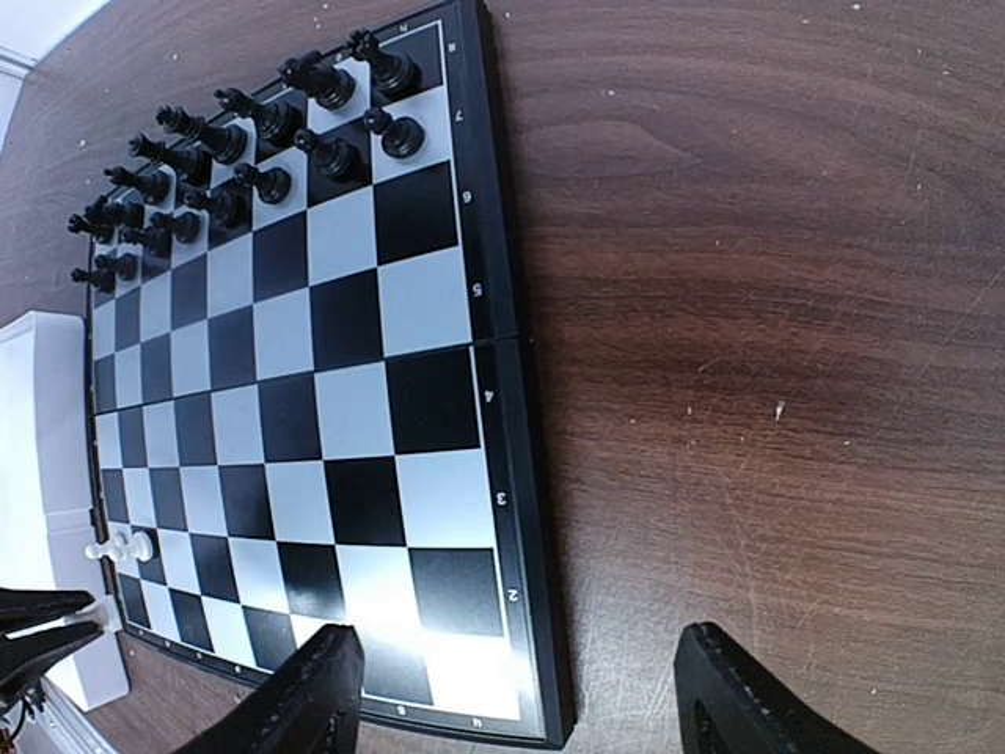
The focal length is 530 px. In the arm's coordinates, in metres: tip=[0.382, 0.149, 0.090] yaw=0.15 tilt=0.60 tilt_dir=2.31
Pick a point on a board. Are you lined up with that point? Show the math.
Board: pixel (316, 439)
Going straight down, the gripper lands at: (604, 556)
Gap right in the picture ≈ -0.100 m
Gap up in the picture ≈ 0.039 m
Picture right, in the arm's axes = (cos(yaw), sin(yaw)) = (cos(0.15), sin(0.15)) = (0.989, 0.149)
Picture up, in the arm's axes = (-sin(yaw), cos(yaw)) = (-0.149, 0.989)
Move = gap right × picture right + gap up × picture up = -0.100 × (0.989, 0.149) + 0.039 × (-0.149, 0.989) = (-0.105, 0.024) m
Goal = tip + move = (0.382, 0.149) + (-0.105, 0.024) = (0.277, 0.173) m
Length of the move = √((-0.105)² + 0.024²) = 0.108 m
Lined up (within 0.02 m)? 0.108 ≥ 0.02, so no
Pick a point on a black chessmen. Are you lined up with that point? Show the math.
Black chessmen: pixel (225, 142)
Going straight down, the gripper lands at: (604, 556)
Gap right in the picture ≈ -0.152 m
Gap up in the picture ≈ 0.169 m
Picture right, in the arm's axes = (cos(yaw), sin(yaw)) = (cos(0.15), sin(0.15)) = (0.989, 0.149)
Picture up, in the arm's axes = (-sin(yaw), cos(yaw)) = (-0.149, 0.989)
Move = gap right × picture right + gap up × picture up = -0.152 × (0.989, 0.149) + 0.169 × (-0.149, 0.989) = (-0.176, 0.144) m
Goal = tip + move = (0.382, 0.149) + (-0.176, 0.144) = (0.206, 0.293) m
Length of the move = √((-0.176)² + 0.144²) = 0.227 m
Lined up (within 0.02 m)? 0.227 ≥ 0.02, so no
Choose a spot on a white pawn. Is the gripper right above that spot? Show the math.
White pawn: pixel (116, 549)
Going straight down, the gripper lands at: (604, 556)
Gap right in the picture ≈ -0.258 m
Gap up in the picture ≈ -0.028 m
Picture right, in the arm's axes = (cos(yaw), sin(yaw)) = (cos(0.15), sin(0.15)) = (0.989, 0.149)
Picture up, in the arm's axes = (-sin(yaw), cos(yaw)) = (-0.149, 0.989)
Move = gap right × picture right + gap up × picture up = -0.258 × (0.989, 0.149) + (-0.028) × (-0.149, 0.989) = (-0.251, -0.066) m
Goal = tip + move = (0.382, 0.149) + (-0.251, -0.066) = (0.131, 0.083) m
Length of the move = √((-0.251)² + (-0.066)²) = 0.260 m
Lined up (within 0.02 m)? 0.260 ≥ 0.02, so no
